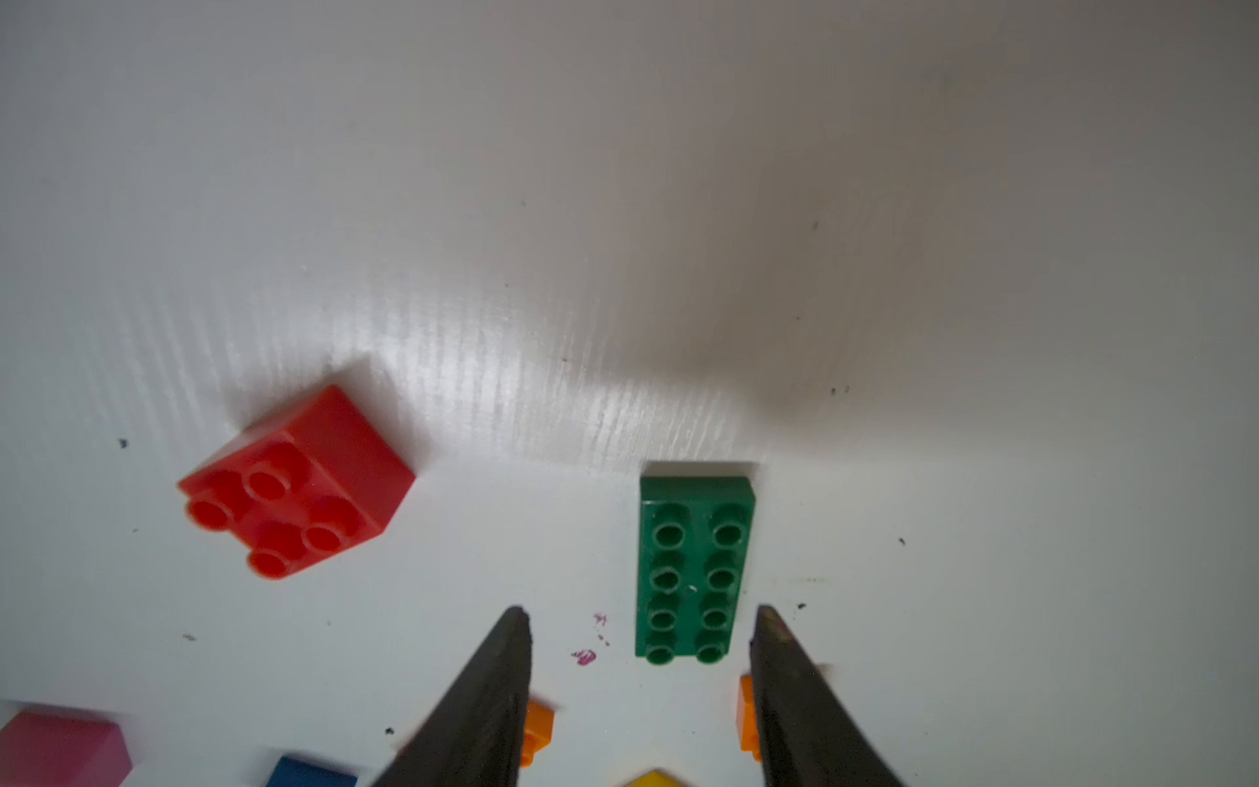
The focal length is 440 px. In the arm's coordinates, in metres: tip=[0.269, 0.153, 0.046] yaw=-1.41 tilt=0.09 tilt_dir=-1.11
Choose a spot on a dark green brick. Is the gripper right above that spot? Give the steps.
Dark green brick: pixel (694, 566)
Going straight down, the gripper lands at: (626, 503)
Offset right in the image ~ 0.019 m
Offset up in the image ~ -0.013 m
Image right, in the arm's axes = (cos(yaw), sin(yaw)) = (cos(-1.41), sin(-1.41)) = (0.160, -0.987)
Image up, in the arm's axes = (-sin(yaw), cos(yaw)) = (0.987, 0.160)
Move = offset right * image right + offset up * image up = 0.019 * (0.160, -0.987) + (-0.013) * (0.987, 0.160) = (-0.010, -0.021) m
New position = tip + move = (0.269, 0.153) + (-0.010, -0.021) = (0.259, 0.132) m
Distance to move = sqrt((-0.010)**2 + (-0.021)**2) = 0.023 m
Lined up (within 0.02 m)? 0.023 >= 0.02, so no
